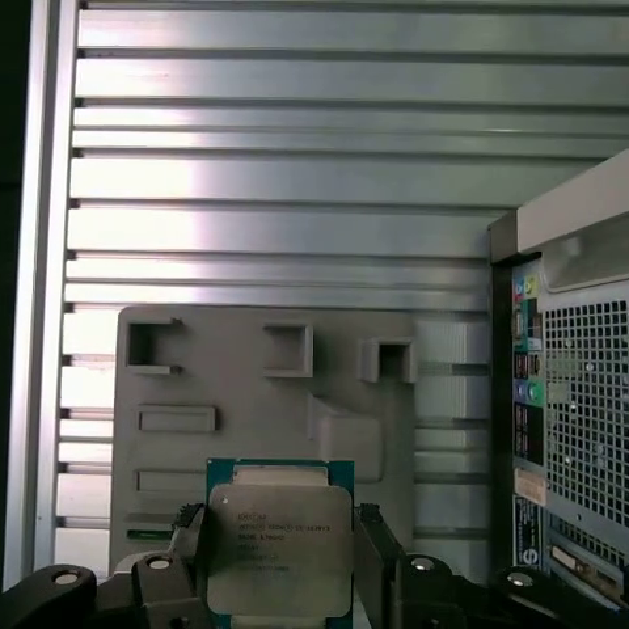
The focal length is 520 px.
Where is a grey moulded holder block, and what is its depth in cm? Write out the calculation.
Location: (383, 357)
Edge pixels: (359, 361), (416, 361)
Apparent span = 416 - 359 = 57 px
Real span ≈ 3.8 cm
Depth = focal length · real span / apparent span = 520 · 3.8 / 57 = 34.7 cm
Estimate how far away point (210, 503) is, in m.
0.155
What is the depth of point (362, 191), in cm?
39.1
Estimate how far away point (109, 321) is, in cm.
39.0
